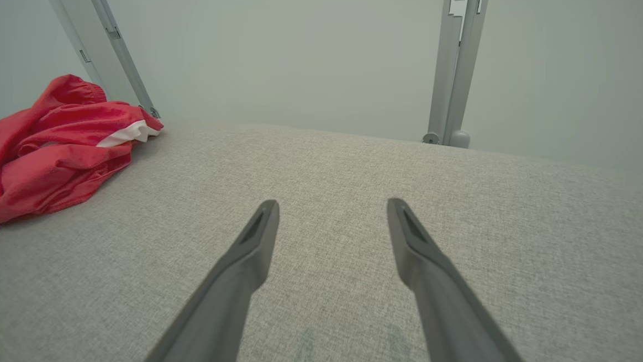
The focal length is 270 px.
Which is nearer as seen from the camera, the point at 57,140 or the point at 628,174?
the point at 628,174

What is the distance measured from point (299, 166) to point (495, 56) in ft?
1.480

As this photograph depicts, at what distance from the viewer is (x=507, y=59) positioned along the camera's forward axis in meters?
0.489

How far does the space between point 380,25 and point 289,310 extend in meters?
0.556

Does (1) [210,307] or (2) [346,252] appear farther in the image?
(2) [346,252]

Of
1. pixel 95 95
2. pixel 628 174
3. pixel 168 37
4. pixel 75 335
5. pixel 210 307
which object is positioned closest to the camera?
pixel 210 307

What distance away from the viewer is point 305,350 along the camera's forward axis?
0.144 m

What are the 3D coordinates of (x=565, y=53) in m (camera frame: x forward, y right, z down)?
(0.446, 0.415, -0.216)

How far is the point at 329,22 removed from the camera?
577 millimetres

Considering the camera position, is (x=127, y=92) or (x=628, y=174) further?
(x=127, y=92)

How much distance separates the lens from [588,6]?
0.401 m

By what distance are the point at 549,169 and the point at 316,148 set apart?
0.809 ft

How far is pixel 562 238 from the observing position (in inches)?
7.35

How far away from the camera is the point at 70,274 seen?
0.680 ft

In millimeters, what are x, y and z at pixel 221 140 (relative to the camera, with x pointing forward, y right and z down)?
(386, -140, -58)

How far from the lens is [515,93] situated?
0.511 m

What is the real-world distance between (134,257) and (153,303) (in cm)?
5.4

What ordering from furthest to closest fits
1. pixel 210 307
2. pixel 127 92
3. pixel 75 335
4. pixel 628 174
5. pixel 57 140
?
pixel 127 92 > pixel 57 140 > pixel 628 174 > pixel 75 335 > pixel 210 307

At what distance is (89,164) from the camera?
29.2 cm

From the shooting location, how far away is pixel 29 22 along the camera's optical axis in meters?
0.668

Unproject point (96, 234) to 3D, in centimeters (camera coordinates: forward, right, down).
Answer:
(24.2, -20.4, 4.9)

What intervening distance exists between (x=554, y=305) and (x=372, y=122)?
0.556m

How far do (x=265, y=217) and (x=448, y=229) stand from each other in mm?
158
